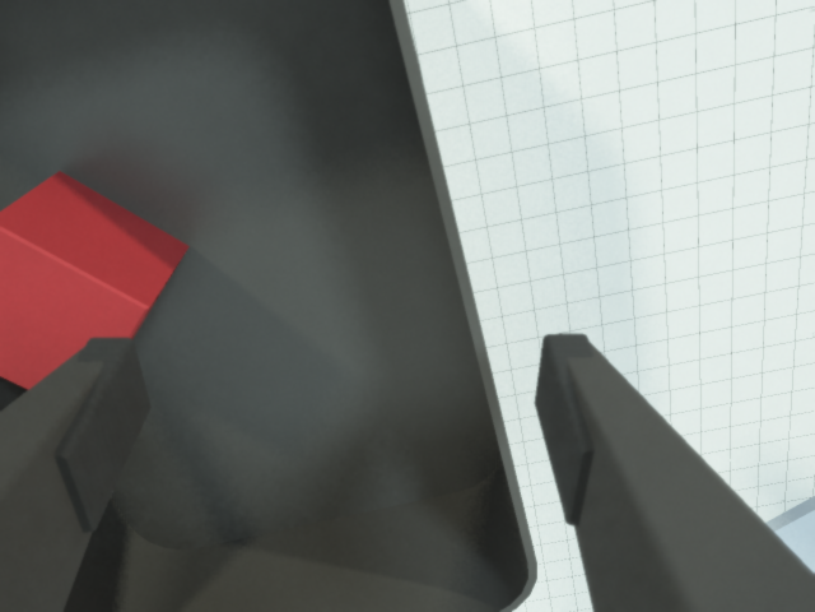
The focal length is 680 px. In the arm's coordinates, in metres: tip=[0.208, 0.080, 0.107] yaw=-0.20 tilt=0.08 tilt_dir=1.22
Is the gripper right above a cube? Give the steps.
Cube: at (74, 274)
Going straight down, the gripper lands at: (355, 233)
Gap right in the image ≈ -0.059 m
Gap up in the image ≈ 0.006 m, ignoring height (the point only appears below the landing spot because of the viewpoint)
Image right, in the arm's axes = (cos(yaw), sin(yaw)) = (cos(-0.20), sin(-0.20)) = (0.980, -0.199)
Image up, in the arm's axes = (-sin(yaw), cos(yaw)) = (0.199, 0.980)
Move = gap right · image right + gap up · image up = -0.059 · (0.980, -0.199) + 0.006 · (0.199, 0.980) = (-0.057, 0.018) m
Target = tip + move = (0.208, 0.080) + (-0.057, 0.018) = (0.151, 0.098) m
Distance to move = √((-0.057)² + 0.018²) = 0.060 m
Lined up (within 0.02 m)? 0.060 ≥ 0.02, so no
